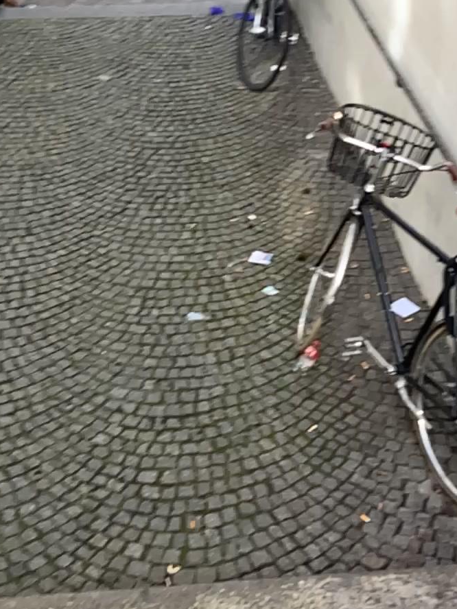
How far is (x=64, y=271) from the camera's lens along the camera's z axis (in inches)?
198

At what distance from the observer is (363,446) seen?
4.06 m

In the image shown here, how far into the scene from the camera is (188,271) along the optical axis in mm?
5019

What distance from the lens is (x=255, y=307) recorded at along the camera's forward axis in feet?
15.7

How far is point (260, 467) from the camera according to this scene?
13.0 ft

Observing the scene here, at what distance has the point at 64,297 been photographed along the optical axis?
4872 millimetres

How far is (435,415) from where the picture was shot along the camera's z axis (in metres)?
4.22

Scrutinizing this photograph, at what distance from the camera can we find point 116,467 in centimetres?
399
